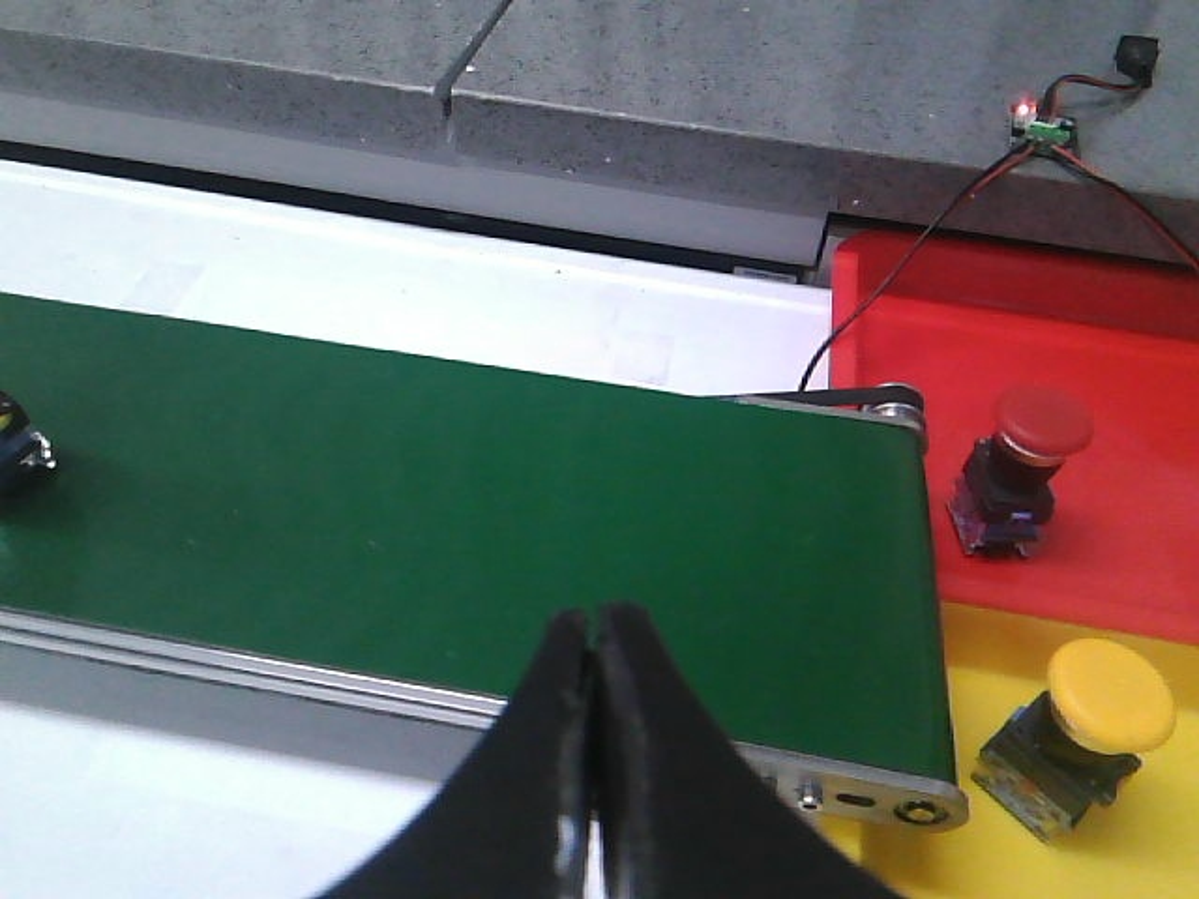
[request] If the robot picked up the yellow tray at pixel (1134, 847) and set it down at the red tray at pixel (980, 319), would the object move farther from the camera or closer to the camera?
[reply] farther
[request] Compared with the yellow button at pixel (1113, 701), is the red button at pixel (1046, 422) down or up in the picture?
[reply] up
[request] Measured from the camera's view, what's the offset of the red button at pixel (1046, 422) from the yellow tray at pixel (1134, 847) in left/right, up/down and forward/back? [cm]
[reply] 1.3 centimeters left, 15.3 centimeters up, 3.8 centimeters forward
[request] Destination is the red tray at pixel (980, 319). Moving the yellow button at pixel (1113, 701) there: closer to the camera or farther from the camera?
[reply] farther
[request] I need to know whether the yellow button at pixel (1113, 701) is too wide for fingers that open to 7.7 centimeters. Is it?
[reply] no
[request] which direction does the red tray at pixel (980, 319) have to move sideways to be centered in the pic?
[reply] left
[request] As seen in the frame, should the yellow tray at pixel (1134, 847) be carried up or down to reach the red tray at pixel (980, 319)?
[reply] up
